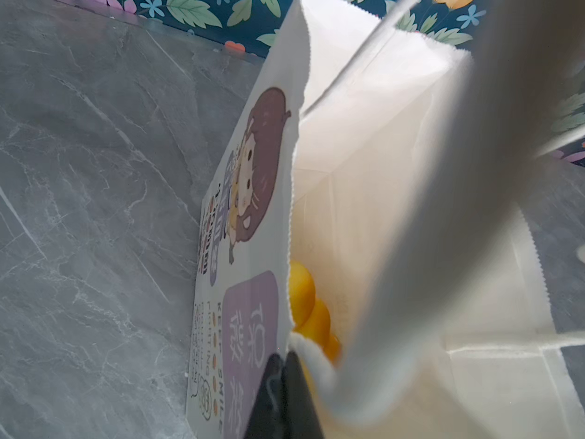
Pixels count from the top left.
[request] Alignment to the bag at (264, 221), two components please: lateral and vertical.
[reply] Left by 6 millimeters and up by 29 millimeters.
